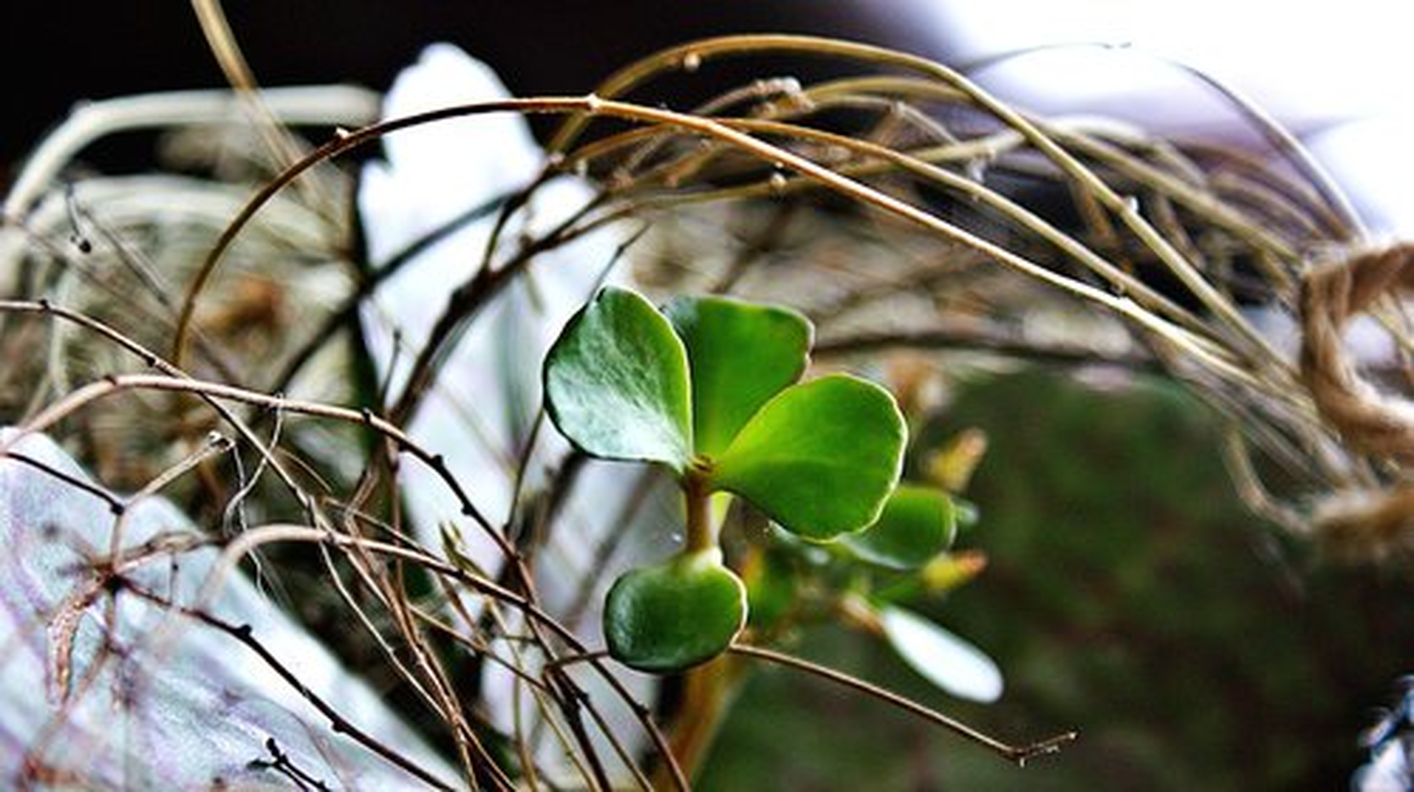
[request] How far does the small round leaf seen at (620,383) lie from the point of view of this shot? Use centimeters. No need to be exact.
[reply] 24 centimeters
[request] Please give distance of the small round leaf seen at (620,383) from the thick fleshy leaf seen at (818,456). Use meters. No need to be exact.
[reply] 0.02 meters
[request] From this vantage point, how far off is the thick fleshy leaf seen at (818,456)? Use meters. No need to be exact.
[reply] 0.24 meters
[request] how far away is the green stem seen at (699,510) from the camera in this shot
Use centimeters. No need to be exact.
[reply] 25 centimeters
